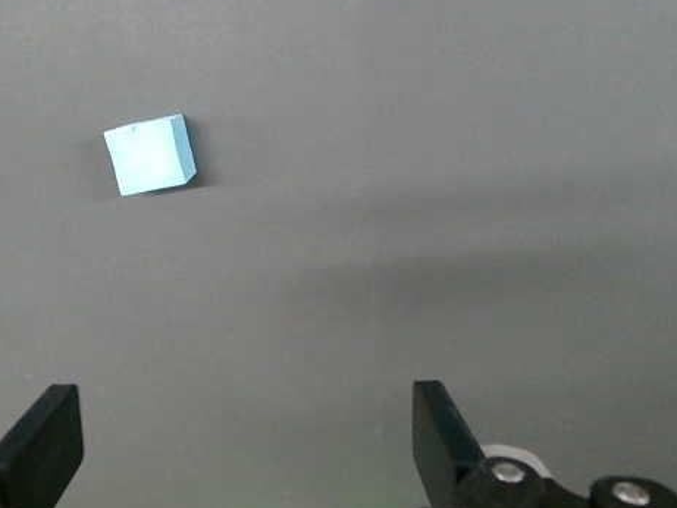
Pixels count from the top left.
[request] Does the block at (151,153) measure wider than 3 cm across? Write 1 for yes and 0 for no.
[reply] 1
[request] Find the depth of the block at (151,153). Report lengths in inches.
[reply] I'd say 19.8 in.
